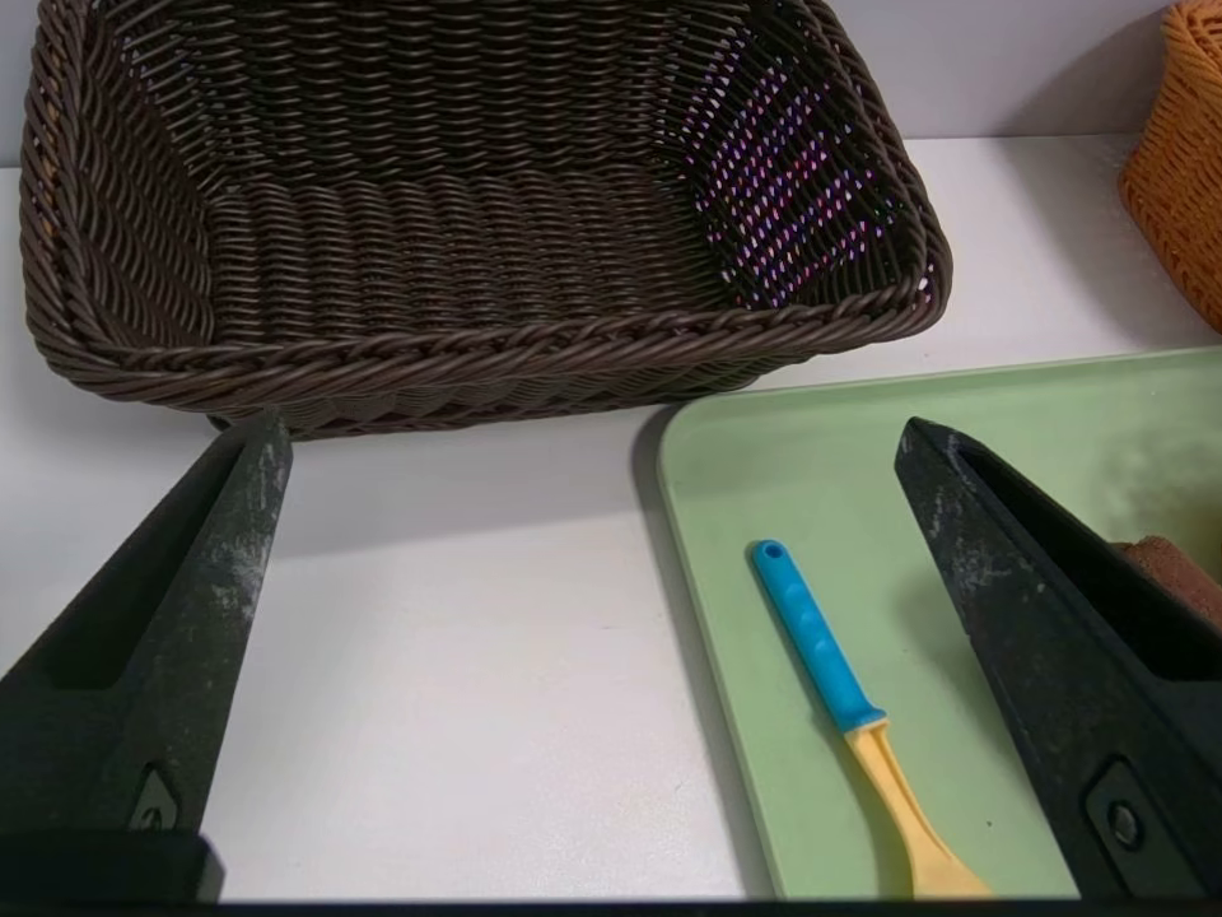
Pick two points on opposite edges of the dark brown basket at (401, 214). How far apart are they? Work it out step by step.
Real size ≈ 30.0 cm
Opposite edges: (22, 218), (934, 218)
Apparent size = 934 − 22 = 912 px
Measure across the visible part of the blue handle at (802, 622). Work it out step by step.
Real size ≈ 7.6 cm
Opposite edges: (756, 545), (864, 725)
Apparent size = √((864 − 756)² + (725 − 545)²) = 210 px
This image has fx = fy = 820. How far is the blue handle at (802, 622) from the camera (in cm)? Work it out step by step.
Depth = focal length × real size / apparent size = 820 × 7.6 / 210 = 29.7 cm
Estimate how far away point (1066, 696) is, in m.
0.08
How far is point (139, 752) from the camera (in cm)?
7.1
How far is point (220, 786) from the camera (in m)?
0.27
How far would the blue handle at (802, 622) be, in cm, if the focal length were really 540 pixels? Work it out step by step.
Depth = focal length × real size / apparent size = 540 × 7.6 / 210 = 19.5 cm
